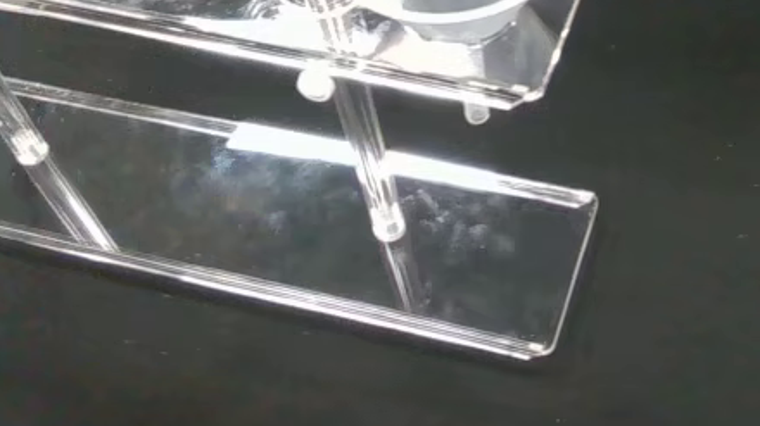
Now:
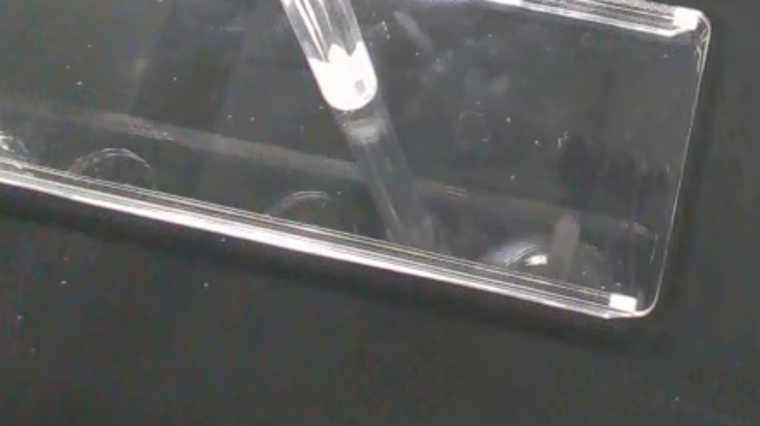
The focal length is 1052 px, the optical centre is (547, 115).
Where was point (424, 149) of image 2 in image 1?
[429, 264]
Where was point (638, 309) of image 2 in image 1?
[543, 350]
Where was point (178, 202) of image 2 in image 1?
[290, 291]
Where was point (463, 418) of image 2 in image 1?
[441, 407]
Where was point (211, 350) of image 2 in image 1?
[303, 369]
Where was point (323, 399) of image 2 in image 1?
[364, 395]
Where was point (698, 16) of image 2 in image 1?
[592, 195]
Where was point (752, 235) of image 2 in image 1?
[612, 313]
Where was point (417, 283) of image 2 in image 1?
[420, 336]
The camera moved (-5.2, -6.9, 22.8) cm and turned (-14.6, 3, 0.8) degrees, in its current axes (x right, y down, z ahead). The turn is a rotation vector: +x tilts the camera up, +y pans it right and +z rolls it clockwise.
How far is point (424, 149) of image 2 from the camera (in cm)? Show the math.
In image 1: (429, 264)
Lens distortion: small
Without the rotation = (429, 264) rotated by (14.6, -3, -0.8) degrees = (373, -3)
Parallax in y = -3 - 149 = -152 px
Pixels from centre = -3 - 115 = -118 px
Depth = (focal length * move down - pixels from centre * move ahead) / parallax = (1052 * (-6.9) - (-118) * 22.8) / (-152) = (-7258.8 - (-2690.4)) / (-152) = -4568.4 / (-152) = 30.1 cm
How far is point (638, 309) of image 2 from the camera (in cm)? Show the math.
In image 1: (543, 350)
Lens distortion: small
Without the rotation = (543, 350) rotated by (14.6, -3, -0.8) degrees = (490, 79)
Parallax in y = 79 - 309 = -230 px
Pixels from centre = 79 - 115 = -36 px
Depth = (focal length * move down - pixels from centre * move ahead) / parallax = (1052 * (-6.9) - (-36) * 22.8) / (-230) = (-7258.8 - (-820.8)) / (-230) = -6438 / (-230) = 28.0 cm
